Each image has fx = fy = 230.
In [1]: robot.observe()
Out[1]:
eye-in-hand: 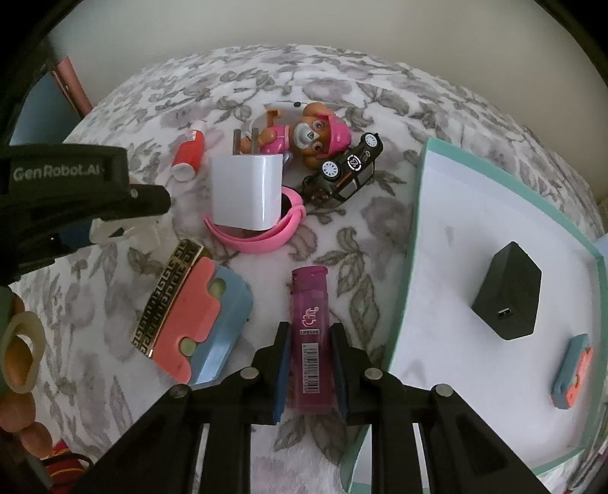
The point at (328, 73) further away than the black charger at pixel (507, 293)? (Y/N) Y
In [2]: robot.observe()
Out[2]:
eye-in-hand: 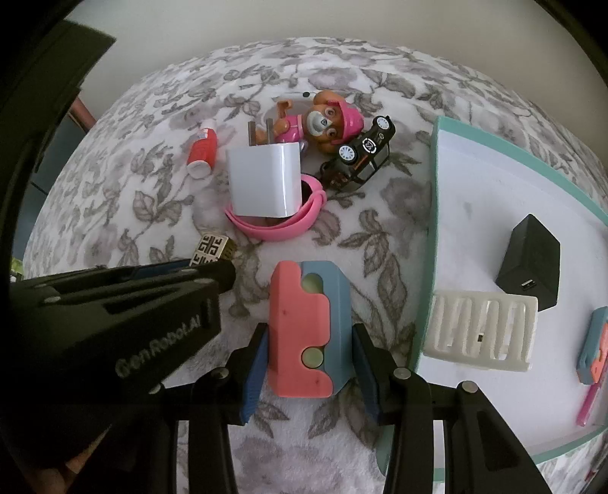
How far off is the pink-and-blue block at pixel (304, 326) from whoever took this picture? 10.6 centimetres
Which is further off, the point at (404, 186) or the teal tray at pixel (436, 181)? the point at (404, 186)
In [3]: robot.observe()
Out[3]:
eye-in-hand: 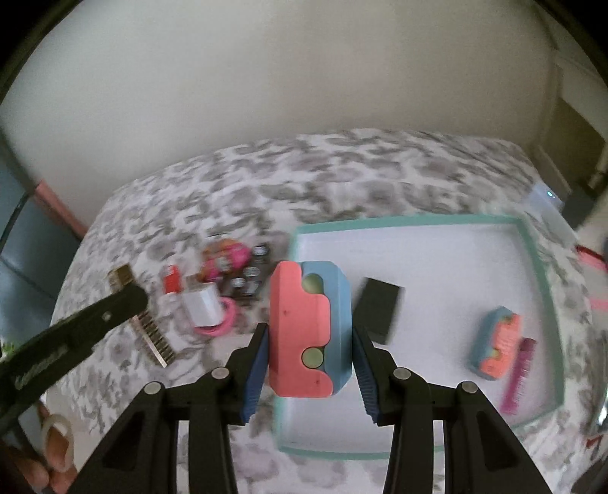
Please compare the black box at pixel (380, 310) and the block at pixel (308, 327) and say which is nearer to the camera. the block
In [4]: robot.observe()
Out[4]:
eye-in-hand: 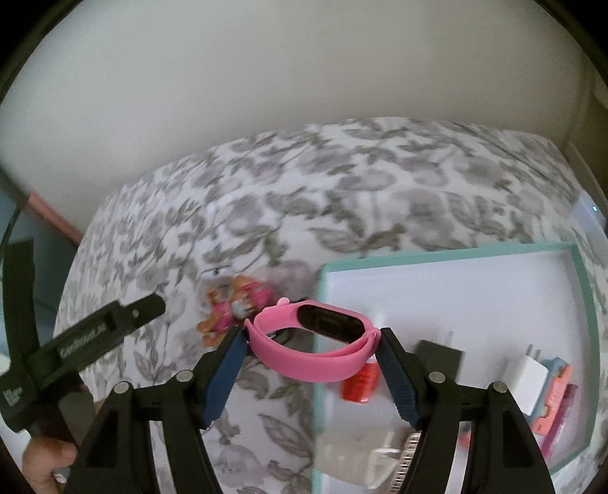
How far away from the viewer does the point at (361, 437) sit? 14.8 centimetres
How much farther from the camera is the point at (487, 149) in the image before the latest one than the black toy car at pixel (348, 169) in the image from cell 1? 17.0 centimetres
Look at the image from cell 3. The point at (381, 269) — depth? 24.0 centimetres
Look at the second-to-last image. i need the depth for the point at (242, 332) 24.4 centimetres
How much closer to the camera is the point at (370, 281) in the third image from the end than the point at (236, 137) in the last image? 27.8 centimetres
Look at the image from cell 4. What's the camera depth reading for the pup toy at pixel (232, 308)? 19.1 centimetres
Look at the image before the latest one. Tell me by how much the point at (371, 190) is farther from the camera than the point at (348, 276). 4.7 centimetres
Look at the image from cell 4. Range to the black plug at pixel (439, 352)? 13.9 centimetres
